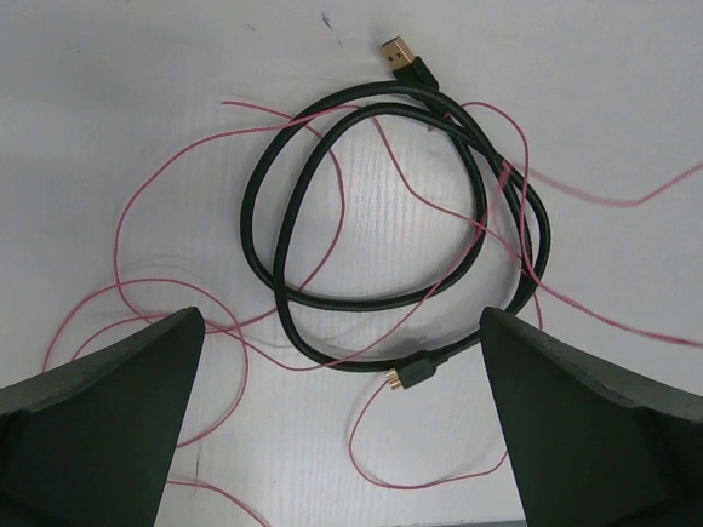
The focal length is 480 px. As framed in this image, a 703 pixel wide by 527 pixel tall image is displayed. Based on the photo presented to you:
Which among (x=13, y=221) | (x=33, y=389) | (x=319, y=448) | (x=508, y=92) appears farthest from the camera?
(x=319, y=448)

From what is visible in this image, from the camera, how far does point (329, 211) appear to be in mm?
232

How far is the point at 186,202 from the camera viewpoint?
0.217m

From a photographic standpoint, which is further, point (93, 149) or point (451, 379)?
point (451, 379)

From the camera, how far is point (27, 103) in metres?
0.194

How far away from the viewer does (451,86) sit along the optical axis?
0.232 m

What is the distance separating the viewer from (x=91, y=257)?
213 millimetres

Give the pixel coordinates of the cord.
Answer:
[296, 194]

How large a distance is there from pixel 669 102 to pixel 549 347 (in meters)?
0.225

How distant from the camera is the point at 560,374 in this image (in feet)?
0.315

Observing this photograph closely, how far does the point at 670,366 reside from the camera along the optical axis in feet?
0.990

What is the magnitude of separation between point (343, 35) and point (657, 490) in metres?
0.207

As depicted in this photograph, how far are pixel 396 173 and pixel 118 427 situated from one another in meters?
0.174

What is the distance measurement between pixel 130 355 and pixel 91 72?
15.1 centimetres

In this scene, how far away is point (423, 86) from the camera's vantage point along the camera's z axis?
0.220 meters

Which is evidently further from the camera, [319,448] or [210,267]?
[319,448]

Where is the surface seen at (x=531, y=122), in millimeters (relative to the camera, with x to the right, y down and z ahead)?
(92, -72, 245)

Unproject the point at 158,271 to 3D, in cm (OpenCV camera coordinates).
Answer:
(-9.1, 0.4, 22.1)
